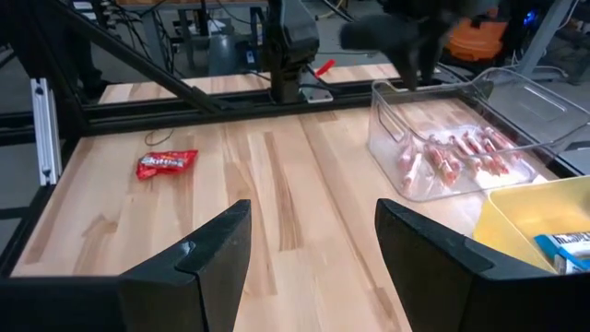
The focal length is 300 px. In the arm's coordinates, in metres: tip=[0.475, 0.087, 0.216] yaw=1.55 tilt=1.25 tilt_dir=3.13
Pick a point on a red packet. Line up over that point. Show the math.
Red packet: pixel (159, 162)
Where the gripper would land: below the image
Gap right in the image ≈ -0.209 m
Gap up in the image ≈ 0.265 m
Image right, in the arm's axes = (cos(yaw), sin(yaw)) = (cos(1.55), sin(1.55)) = (0.021, 1.000)
Image up, in the arm's axes = (-sin(yaw), cos(yaw)) = (-1.000, 0.021)
Move = gap right × image right + gap up × image up = -0.209 × (0.021, 1.000) + 0.265 × (-1.000, 0.021) = (-0.269, -0.203) m
Goal = tip + move = (0.475, 0.087) + (-0.269, -0.203) = (0.206, -0.116) m
Length of the move = √((-0.269)² + (-0.203)²) = 0.337 m
Lined up before the move (within 0.02 m)? 0.337 ≥ 0.02, so no
